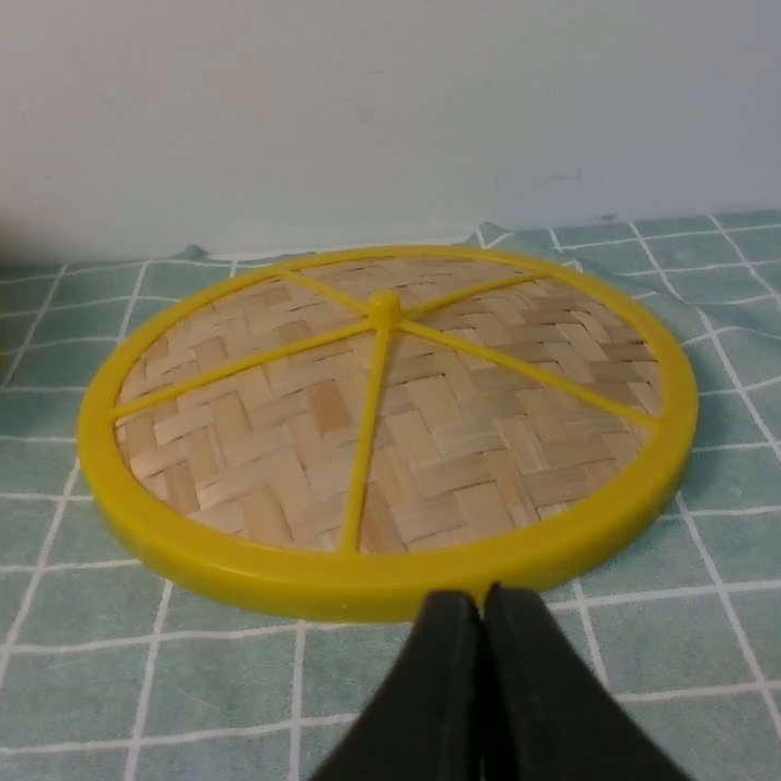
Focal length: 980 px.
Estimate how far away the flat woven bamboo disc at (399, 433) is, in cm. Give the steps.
True size ≈ 22.7 cm
Edges: (79, 454), (696, 415)
Size in pixels = √((696 - 79)² + (454 - 415)²) = 618 px
Distance = focal length × true size / size in pixels = 980 × 22.7 / 618 = 36.0 cm
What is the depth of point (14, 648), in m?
0.30
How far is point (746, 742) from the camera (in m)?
0.27
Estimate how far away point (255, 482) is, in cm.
33.6
